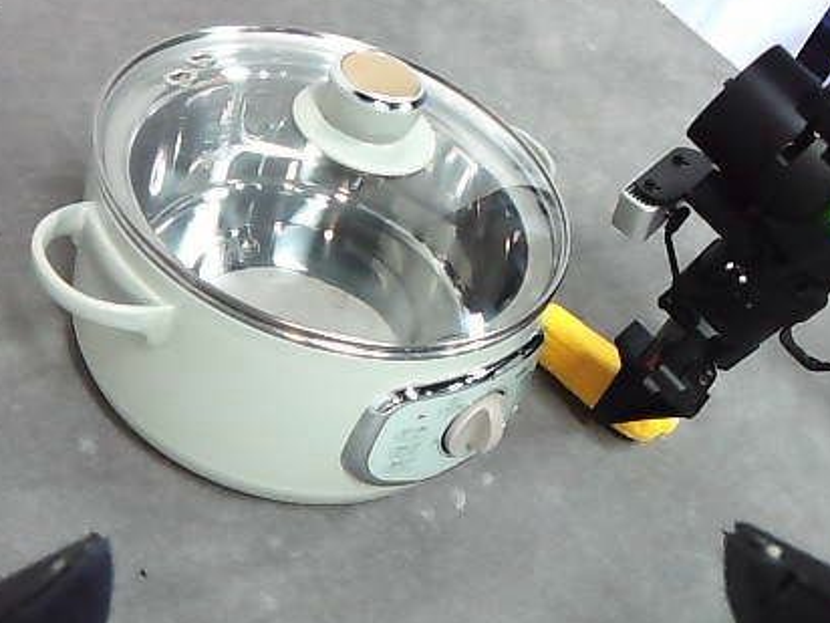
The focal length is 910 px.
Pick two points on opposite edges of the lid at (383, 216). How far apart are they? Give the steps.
Real size ≈ 23.4 cm
Endpoints: (107, 94), (553, 292)
Size in the image = √((553 − 107)² + (292 − 94)²) = 488 px
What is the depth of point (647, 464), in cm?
58.4
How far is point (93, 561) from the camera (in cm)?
12.4
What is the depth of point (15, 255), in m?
0.539
